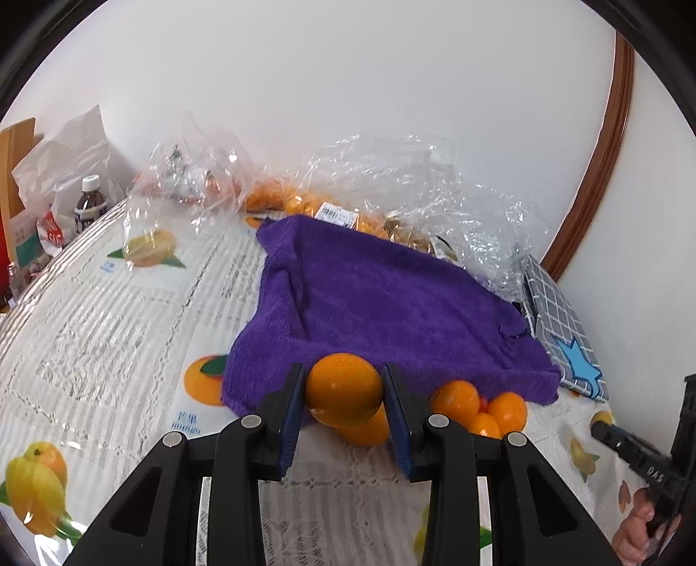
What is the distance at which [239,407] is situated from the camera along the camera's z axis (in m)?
0.13

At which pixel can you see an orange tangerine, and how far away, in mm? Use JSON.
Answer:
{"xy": [343, 389], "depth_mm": 104}

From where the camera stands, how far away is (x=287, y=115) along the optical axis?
1.218 feet

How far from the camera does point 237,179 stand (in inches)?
11.88

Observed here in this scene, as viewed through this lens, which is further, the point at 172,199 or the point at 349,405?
the point at 172,199

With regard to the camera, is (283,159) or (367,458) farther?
(283,159)

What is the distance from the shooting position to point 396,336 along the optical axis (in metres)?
0.25

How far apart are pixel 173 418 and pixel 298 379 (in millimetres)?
85

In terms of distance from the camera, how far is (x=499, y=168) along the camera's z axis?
0.47 meters

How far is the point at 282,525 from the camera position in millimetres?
97

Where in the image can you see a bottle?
[88,204]

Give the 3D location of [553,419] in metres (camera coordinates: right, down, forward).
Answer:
(0.259, 0.145, 0.232)

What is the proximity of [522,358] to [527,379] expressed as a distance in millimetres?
83

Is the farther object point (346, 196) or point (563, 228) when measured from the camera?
point (563, 228)

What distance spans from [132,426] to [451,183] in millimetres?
507

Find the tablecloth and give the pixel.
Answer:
(108, 327)

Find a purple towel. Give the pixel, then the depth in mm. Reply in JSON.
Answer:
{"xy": [383, 300], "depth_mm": 289}

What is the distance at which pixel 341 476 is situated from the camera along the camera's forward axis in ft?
0.43

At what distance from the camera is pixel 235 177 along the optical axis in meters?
0.30

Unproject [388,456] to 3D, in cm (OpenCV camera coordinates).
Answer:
(2.9, 10.0, 15.2)

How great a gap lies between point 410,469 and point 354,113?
0.49m
